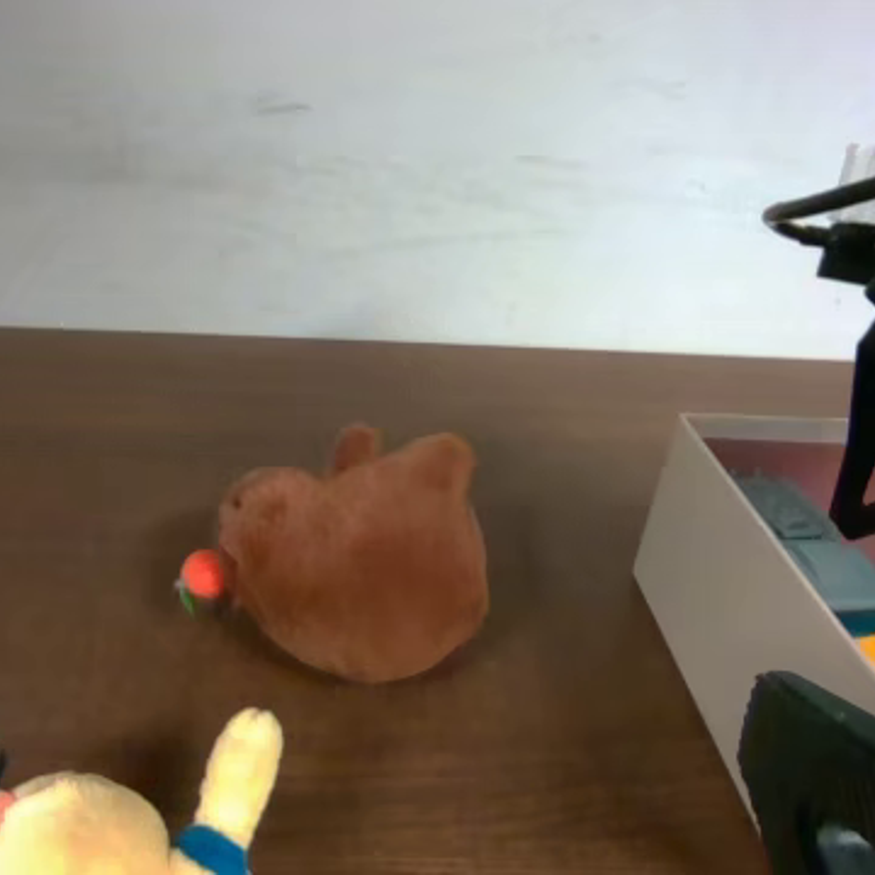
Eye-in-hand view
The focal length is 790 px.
Prompt: Comparing closeness to the camera, which of these claims is accurate: the brown plush toy @ <351, 567> is nearer or the yellow plush toy @ <78, 825> is nearer?
Response: the yellow plush toy is nearer

Prompt: Would the brown plush toy @ <351, 567> need a longer hook than the yellow plush toy @ <78, 825> to pull it in to the camera?
Response: yes

Prompt: Which side of the yellow plush toy @ <78, 825> would you tap to send it away from the middle of the picture, left or right?
Response: right

Prompt: If the yellow plush toy @ <78, 825> rolls and bumps the brown plush toy @ <351, 567>, does the brown plush toy @ <351, 567> get pushed right or left as the camera sees it?
Response: right

